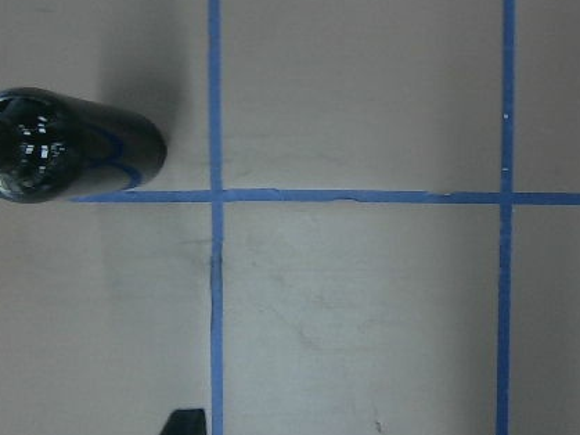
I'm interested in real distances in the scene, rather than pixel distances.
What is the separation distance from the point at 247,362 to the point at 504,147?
28.2cm

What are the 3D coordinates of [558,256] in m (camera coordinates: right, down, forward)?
(0.221, 0.033, 0.511)

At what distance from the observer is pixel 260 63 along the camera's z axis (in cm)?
53.2

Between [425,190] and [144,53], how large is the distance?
0.262 m

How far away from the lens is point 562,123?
50.1 cm

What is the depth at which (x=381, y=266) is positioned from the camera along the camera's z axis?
53.3 centimetres

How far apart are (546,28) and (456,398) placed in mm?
314

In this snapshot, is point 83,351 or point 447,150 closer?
point 447,150

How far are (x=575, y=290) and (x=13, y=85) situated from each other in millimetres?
503

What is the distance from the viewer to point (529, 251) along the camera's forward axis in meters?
0.514

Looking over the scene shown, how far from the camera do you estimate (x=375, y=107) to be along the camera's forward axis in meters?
0.522

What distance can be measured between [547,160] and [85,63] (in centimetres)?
39.4

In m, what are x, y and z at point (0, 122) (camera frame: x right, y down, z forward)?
(-0.161, -0.053, 0.372)

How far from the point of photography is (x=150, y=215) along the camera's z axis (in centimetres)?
55.8

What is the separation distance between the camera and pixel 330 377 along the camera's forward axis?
54.8 cm

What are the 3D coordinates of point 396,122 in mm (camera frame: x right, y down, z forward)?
(88, -78, 520)

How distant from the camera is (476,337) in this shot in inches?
20.75

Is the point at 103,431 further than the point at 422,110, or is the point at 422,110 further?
the point at 103,431

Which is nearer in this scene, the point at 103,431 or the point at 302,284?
the point at 302,284

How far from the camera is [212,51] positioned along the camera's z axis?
537 mm

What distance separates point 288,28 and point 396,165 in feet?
0.474
